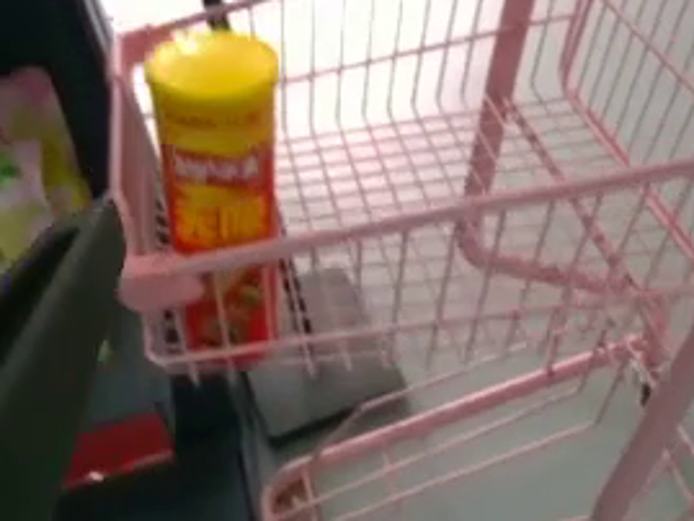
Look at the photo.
Locate a yellow lid and estimate the distance from the camera (inches). Answer 'NOT_FOUND' if you can't see it. (212, 68), 17 inches
Can you tell if pixel (122, 419) is closer to the camera than pixel (119, 509)? Yes
